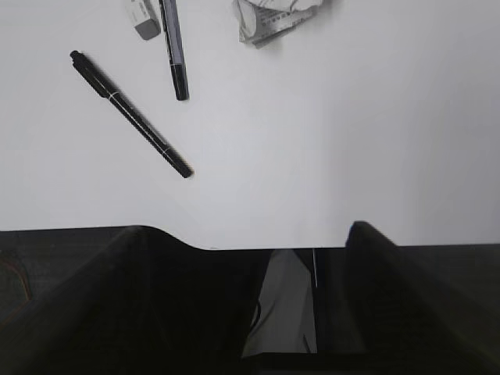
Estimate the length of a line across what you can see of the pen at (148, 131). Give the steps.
True size ≈ 13.6 cm
Edges: (71, 54), (191, 174)
Size in the image = sqrt((191 - 71)^2 + (174 - 54)^2) = 170 px
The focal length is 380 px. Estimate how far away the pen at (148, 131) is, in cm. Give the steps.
Depth = focal length * true size / size in the image = 380 * 13.6 / 170 = 30.4 cm
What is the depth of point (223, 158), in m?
0.307
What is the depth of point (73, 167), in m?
0.334
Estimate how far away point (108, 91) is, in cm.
30.8
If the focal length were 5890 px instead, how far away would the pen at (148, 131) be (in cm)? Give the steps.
Depth = focal length * true size / size in the image = 5890 * 13.6 / 170 = 471.2 cm
